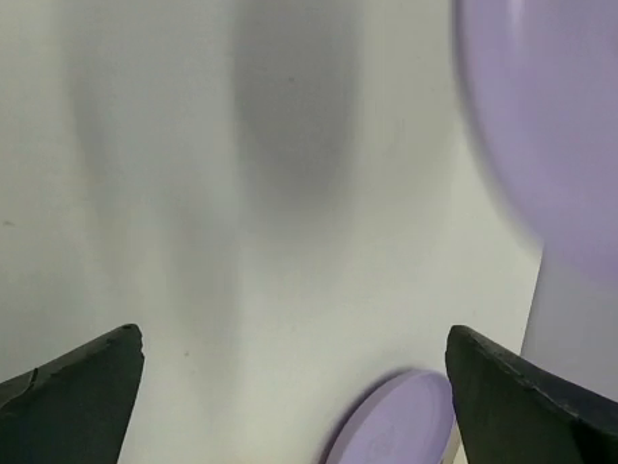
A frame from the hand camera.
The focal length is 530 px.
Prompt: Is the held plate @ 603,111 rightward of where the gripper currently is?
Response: yes

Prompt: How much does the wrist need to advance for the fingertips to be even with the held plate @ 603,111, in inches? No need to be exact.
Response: ~3 in

